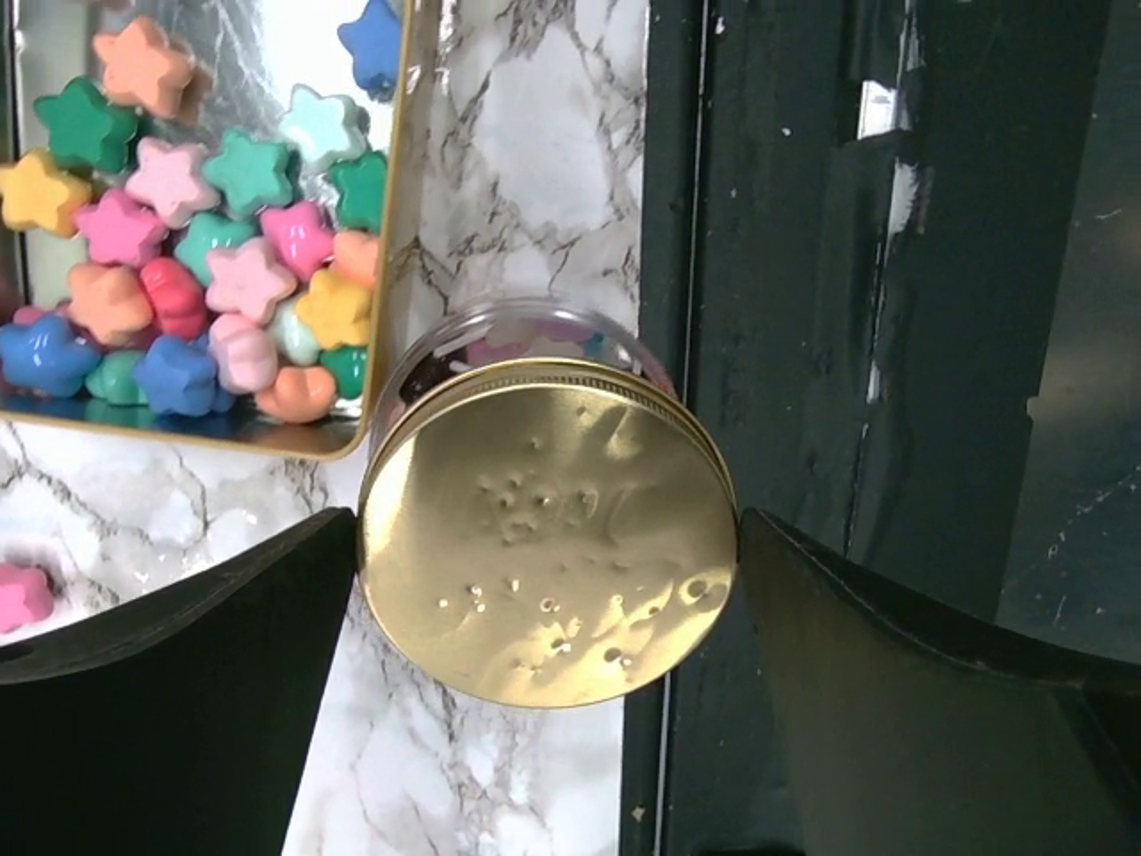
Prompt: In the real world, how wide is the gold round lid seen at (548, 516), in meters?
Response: 0.074 m.

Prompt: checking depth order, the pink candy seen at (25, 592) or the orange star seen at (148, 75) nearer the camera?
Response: The orange star.

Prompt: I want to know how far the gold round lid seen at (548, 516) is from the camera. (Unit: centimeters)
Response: 13.6 cm.

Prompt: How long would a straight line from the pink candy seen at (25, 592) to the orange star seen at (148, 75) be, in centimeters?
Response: 16.7 cm.

